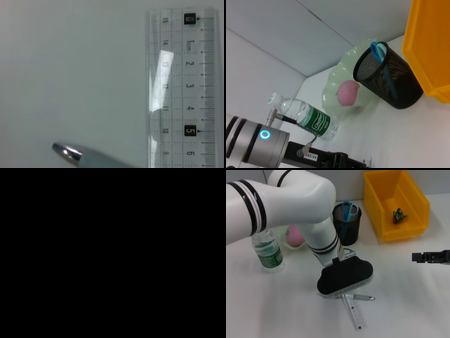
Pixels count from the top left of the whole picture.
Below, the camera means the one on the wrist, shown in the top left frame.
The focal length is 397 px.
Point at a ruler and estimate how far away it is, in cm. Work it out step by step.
Position in the image: (183, 133)
Edge pixels: (148, 136), (214, 136)
Size in the image = 214 - 148 = 66 px
Physical size ≈ 3.0 cm
Depth = focal length · physical size / size in the image = 397 · 3.0 / 66 = 18.0 cm
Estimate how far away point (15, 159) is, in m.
0.211
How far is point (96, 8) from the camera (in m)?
0.196
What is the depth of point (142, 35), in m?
0.191
